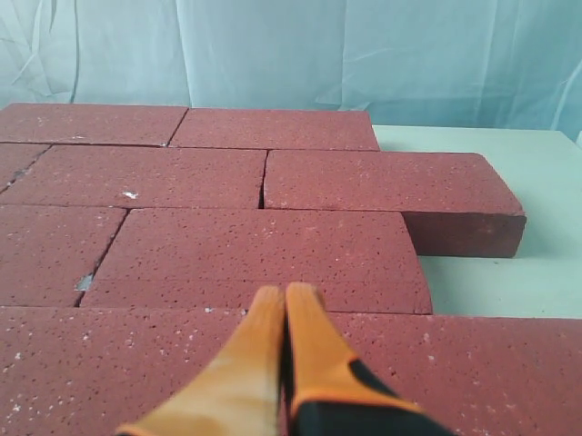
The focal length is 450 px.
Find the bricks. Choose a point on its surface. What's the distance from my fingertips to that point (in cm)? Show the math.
Where the fingertips would meet: at (287, 318), depth ≈ 12.0 cm
Bricks: at (263, 250), depth ≈ 34.9 cm
Forward = object depth - fingertip depth = 34.9 - 12.0 = 22.9 cm
Right of the fingertips ≈ -2.0 cm
Down from the fingertips ≈ 0.8 cm
Straight-line distance = √(forward² + right² + down²) = √(22.9² + (-2.0)² + 0.8²) = 23.0 cm
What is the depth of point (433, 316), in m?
0.29
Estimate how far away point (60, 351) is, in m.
0.27
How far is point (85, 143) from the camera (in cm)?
50.6
